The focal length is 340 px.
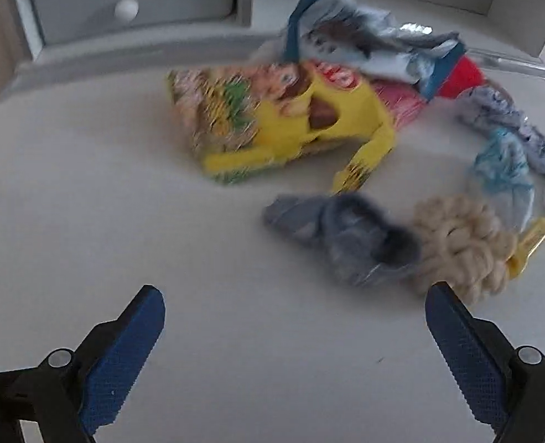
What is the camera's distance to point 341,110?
204mm

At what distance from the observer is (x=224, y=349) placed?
0.161 meters

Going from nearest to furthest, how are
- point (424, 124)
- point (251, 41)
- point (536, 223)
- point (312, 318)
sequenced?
point (312, 318), point (536, 223), point (424, 124), point (251, 41)

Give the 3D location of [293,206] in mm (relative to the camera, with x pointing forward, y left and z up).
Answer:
(184, -11, 8)

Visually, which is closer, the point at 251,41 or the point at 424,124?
the point at 424,124

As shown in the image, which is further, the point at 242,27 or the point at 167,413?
the point at 242,27

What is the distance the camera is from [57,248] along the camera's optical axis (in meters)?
0.181

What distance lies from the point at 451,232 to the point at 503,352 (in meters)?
0.118

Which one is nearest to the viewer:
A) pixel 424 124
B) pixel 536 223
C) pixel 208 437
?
pixel 208 437

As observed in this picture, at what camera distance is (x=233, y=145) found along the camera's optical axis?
20.7cm

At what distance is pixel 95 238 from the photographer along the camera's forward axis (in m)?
0.187

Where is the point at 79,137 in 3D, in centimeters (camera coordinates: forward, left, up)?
(23.0, 15.2, 6.2)

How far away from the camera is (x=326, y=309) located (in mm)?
175

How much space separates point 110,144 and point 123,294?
0.385 feet

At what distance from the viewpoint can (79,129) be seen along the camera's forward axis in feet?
0.769

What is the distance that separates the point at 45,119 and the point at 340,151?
0.251 metres

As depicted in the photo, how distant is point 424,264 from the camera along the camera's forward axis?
6.73 inches

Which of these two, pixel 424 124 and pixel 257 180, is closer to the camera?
pixel 257 180

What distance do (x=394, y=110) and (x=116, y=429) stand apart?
10.92 inches

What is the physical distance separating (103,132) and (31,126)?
82 millimetres

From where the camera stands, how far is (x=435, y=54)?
0.790ft

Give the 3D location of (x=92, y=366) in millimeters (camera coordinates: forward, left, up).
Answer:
(68, 43, -35)

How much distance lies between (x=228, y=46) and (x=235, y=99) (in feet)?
0.467
